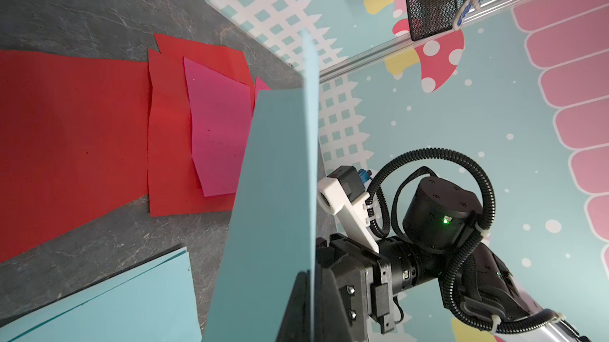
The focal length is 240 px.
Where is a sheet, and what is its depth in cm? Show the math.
Pixel: (54, 114)
Opposite edges: (55, 55), (55, 236)
Apparent span = 236 - 55 = 181 px
Real span ≈ 15.9 cm
Distance = focal length · real span / apparent span = 240 · 15.9 / 181 = 21.1 cm
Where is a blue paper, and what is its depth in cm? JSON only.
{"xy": [126, 325], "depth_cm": 23.0}
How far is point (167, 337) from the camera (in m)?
0.260
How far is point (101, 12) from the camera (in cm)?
28.0
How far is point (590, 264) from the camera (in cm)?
57.5
